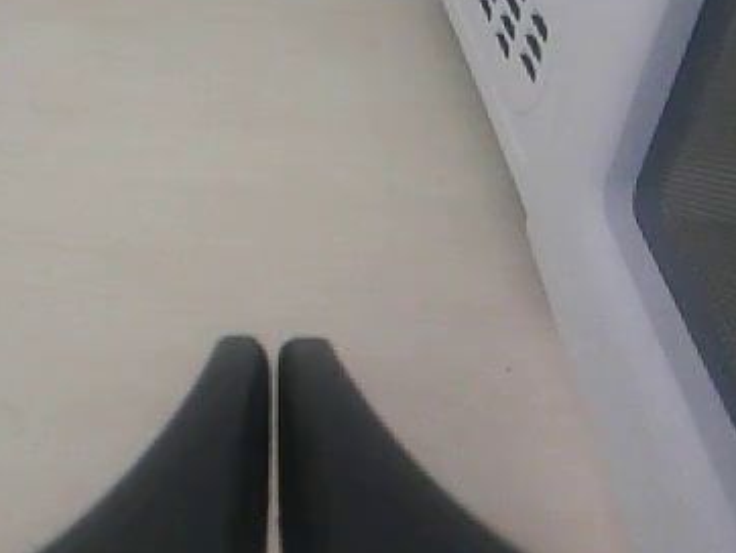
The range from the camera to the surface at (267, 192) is 46.5 centimeters.
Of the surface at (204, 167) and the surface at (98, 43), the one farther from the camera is the surface at (98, 43).
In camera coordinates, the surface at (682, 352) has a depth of 31.5 centimeters.
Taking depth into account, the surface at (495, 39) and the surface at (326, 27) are 13.2 centimeters apart.
